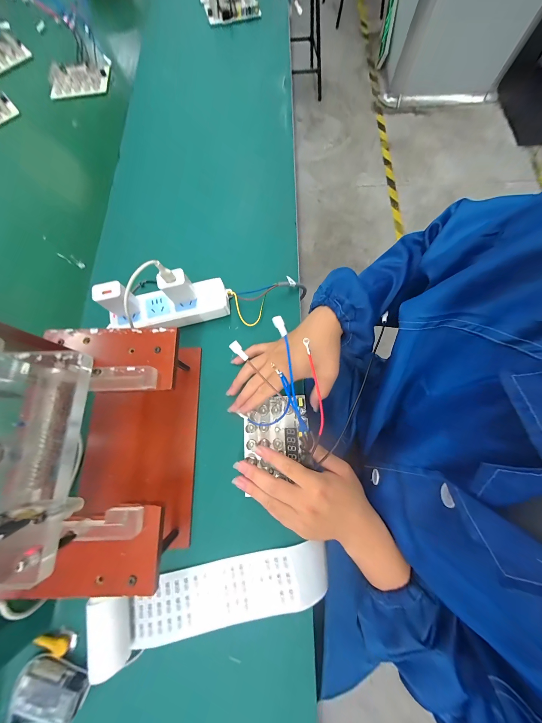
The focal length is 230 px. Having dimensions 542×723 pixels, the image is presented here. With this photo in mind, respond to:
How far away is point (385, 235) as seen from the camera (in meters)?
1.25

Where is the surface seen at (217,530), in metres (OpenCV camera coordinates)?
(-0.068, 0.214, 0.296)

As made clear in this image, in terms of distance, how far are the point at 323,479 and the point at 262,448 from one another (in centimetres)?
7.9

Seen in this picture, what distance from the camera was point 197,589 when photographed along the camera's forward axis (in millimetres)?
276

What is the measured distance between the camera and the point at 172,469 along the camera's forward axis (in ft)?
1.04

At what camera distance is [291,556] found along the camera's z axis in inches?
11.27

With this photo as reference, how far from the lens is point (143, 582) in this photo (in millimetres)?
205

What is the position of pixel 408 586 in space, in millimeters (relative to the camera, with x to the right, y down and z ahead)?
(152, 249, 259)

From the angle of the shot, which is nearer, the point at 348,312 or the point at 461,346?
the point at 461,346

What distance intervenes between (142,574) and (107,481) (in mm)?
142

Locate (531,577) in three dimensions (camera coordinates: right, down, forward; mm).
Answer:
(157, 131, 141)

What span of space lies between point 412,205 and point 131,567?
5.786ft

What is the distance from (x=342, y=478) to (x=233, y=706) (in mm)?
1166

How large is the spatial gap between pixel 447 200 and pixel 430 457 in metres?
1.67

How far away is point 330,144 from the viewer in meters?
1.42

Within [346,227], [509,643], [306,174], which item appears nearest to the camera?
[509,643]

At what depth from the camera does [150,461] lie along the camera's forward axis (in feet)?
1.04

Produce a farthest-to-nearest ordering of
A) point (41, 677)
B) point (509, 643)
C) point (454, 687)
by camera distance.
point (41, 677), point (454, 687), point (509, 643)

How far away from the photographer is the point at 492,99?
1.49 meters

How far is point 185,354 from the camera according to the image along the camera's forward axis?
1.146 ft

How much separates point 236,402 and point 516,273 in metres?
0.30

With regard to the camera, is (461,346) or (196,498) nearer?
(461,346)

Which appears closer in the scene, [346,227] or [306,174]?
[346,227]
